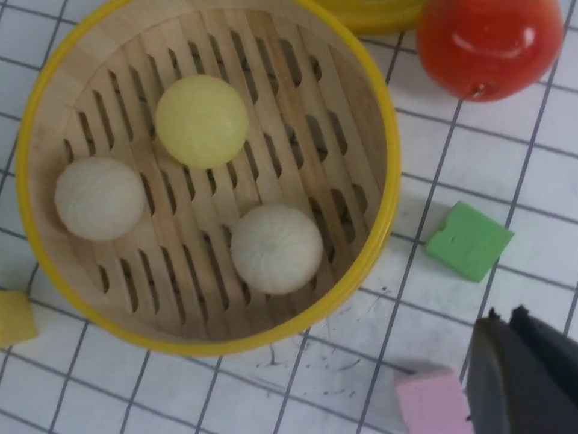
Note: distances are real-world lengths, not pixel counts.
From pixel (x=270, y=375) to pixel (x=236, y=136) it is 15.3 cm.
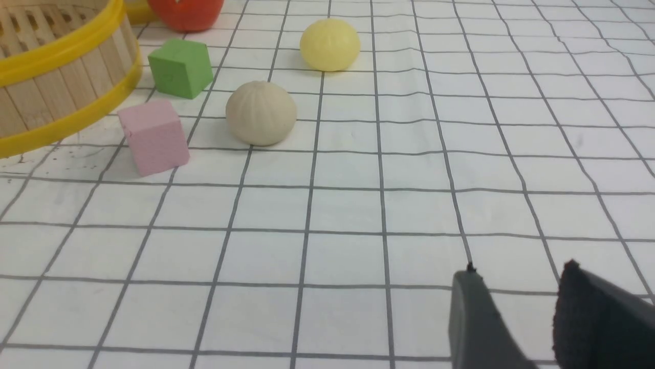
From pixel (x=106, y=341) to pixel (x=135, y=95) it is 23.6 cm.
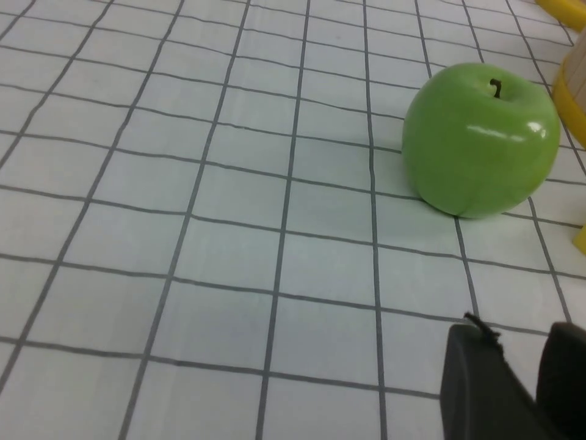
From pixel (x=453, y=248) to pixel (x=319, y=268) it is 7.6 cm.
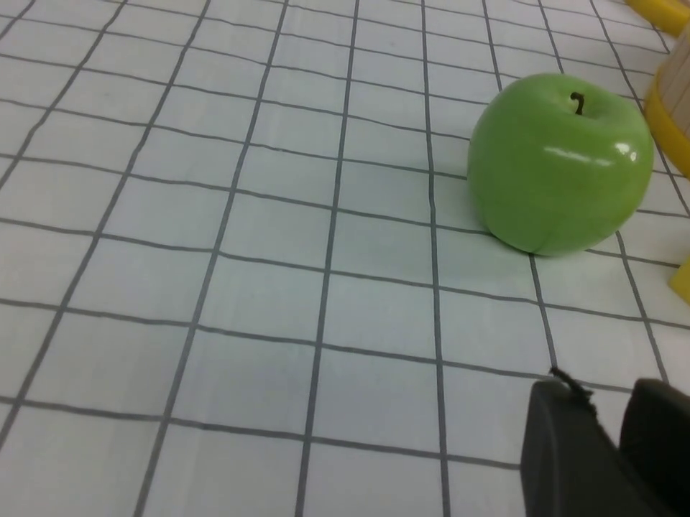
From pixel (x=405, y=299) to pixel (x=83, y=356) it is 12.7 cm.
